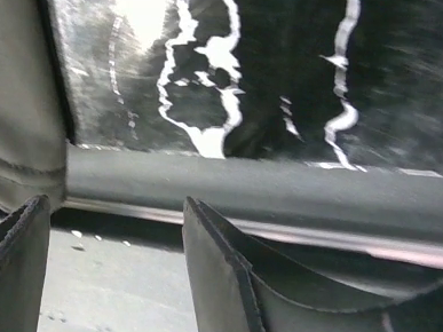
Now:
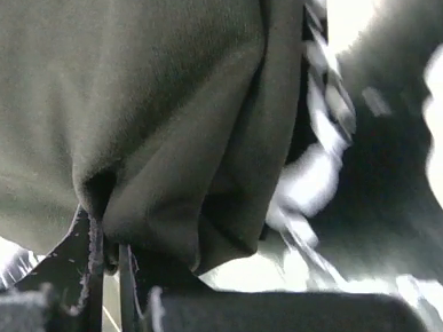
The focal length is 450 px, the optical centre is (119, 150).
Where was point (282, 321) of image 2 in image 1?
on the gripper
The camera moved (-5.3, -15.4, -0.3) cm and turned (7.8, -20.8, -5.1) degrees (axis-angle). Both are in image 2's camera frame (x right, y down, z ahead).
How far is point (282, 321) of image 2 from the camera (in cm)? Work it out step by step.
Match in image 1: it moves with the camera, so can't triangulate
Depth ≈ 3.3 cm
